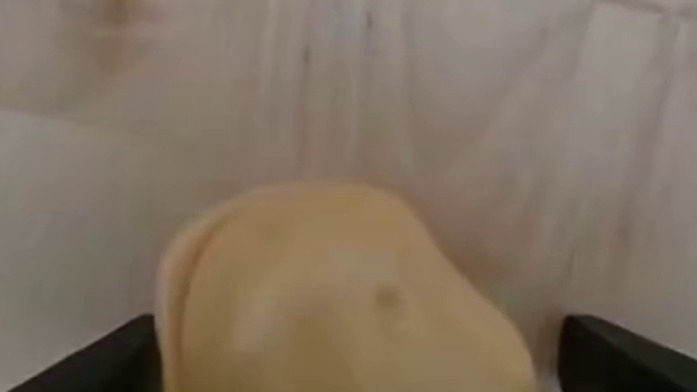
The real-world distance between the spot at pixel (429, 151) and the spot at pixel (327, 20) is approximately 0.9 inches.
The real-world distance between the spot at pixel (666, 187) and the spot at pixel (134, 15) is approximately 3.3 inches.
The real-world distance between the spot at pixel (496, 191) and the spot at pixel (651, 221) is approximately 1.0 inches.
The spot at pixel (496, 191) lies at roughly 4.1 inches from the camera.
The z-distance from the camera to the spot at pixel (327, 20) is 3.9 inches.
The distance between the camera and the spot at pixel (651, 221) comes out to 4.2 inches.
